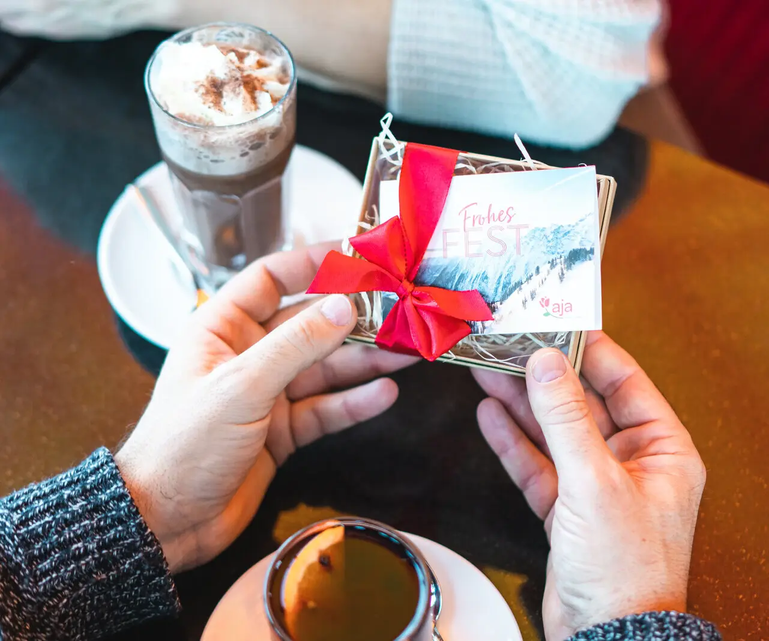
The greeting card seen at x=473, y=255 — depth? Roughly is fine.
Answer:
51 cm
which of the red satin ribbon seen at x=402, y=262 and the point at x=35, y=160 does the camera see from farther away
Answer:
The point at x=35, y=160
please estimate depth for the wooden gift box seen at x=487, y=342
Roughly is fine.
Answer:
53 cm
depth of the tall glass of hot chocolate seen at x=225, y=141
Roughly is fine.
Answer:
56 cm
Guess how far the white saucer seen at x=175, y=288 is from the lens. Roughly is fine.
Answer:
62 cm
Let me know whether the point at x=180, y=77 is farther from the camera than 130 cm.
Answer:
No
